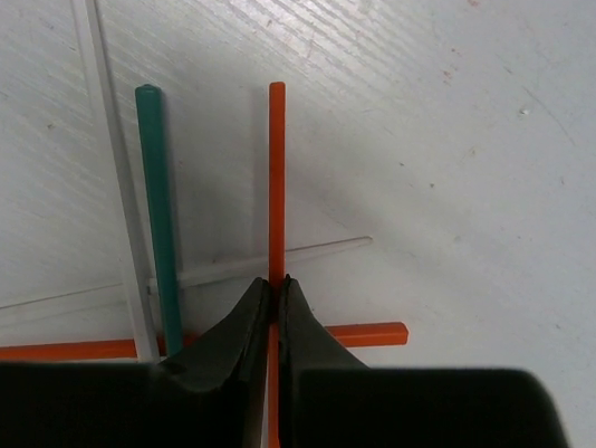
So how far away from us is point (5,408) in this picture? -> Roughly 31 mm.
What is the depth value of point (585,129)? -> Maybe 153 mm.
Where along the depth axis is point (146,250), counting from the camera? -> 147 mm, roughly.
Which lies at a shorter distance from the camera: point (526,199) or point (307,68)? -> Point (307,68) sits closer.
